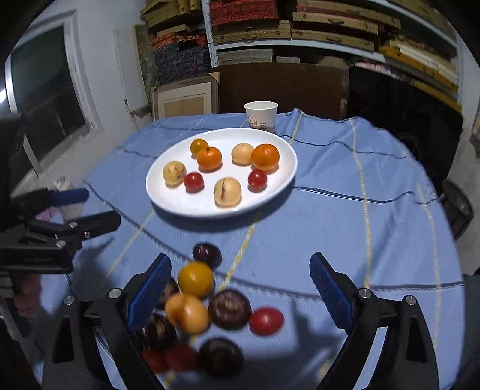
the red tomato at pixel (194, 180) width across = 3 centimetres
depth order the paper cup at pixel (260, 112) vs the red tomato at pixel (194, 180) - farther = the paper cup
